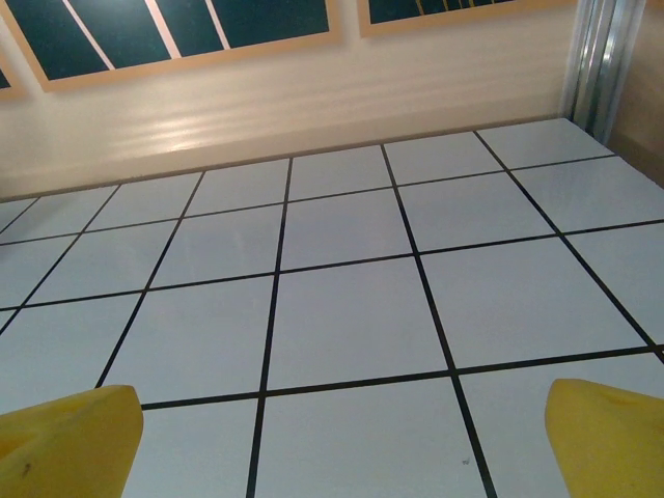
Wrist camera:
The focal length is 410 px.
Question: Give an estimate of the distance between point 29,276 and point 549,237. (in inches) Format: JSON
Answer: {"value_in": 16.2}

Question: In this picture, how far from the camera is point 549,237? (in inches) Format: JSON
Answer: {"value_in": 11.1}

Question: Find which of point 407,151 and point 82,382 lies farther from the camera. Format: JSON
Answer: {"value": "point 407,151"}

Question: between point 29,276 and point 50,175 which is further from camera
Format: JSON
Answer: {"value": "point 50,175"}

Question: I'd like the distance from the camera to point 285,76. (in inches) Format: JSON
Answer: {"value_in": 17.3}

